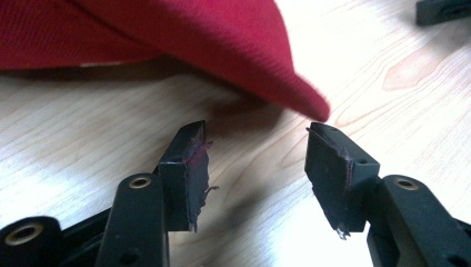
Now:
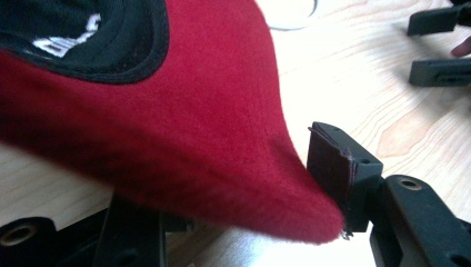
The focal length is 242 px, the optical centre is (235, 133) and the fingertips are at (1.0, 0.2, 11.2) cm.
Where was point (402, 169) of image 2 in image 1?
[409, 99]
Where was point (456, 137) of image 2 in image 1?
[469, 68]
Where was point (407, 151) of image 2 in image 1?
[415, 84]
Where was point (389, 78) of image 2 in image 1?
[394, 23]
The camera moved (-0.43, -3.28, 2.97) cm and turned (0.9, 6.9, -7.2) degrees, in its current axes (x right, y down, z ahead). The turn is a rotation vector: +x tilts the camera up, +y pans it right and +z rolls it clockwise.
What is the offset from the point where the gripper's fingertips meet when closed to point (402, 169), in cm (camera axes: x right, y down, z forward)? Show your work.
In image 1: (409, 99)
Lens distortion: small
With the camera's turn undone = (409, 99) rotated by (-0.9, -6.9, 7.2) degrees = (370, 124)
Parallax in y = 124 - 169 = -45 px
Pixels from centre = 124 - 133 = -9 px
Depth = (focal length * move down - pixels from centre * move ahead) / parallax = (242 * (-3.28) - (-9) * 2.97) / (-45) = (-793.76 - (-26.73)) / (-45) = -767.03 / (-45) = 17.0 cm
Right of the camera ≈ 11.9 cm
Down from the camera ≈ 2.5 cm
Offset = (right, down, depth) - fingertips = (11.9, 2.5, 17.0) - (1.0, 0.2, 11.2) = (10.9, 2.3, 5.8) cm
Is that point where the fingertips would close? no
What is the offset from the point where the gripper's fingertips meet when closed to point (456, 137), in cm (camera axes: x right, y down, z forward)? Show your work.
In image 1: (469, 68)
Lens distortion: small
With the camera's turn undone = (469, 68) rotated by (-0.9, -6.9, 7.2) degrees = (423, 103)
Parallax in y = 103 - 137 = -34 px
Pixels from centre = 103 - 133 = -30 px
Depth = (focal length * move down - pixels from centre * move ahead) / parallax = (242 * (-3.28) - (-30) * 2.97) / (-34) = (-793.76 - (-89.1)) / (-34) = -704.66 / (-34) = 20.7 cm
Right of the camera ≈ 19.1 cm
Down from the camera ≈ 0.3 cm
Offset = (right, down, depth) - fingertips = (19.1, 0.3, 20.7) - (1.0, 0.2, 11.2) = (18.1, 0.1, 9.5) cm
Is that point where the fingertips would close? no
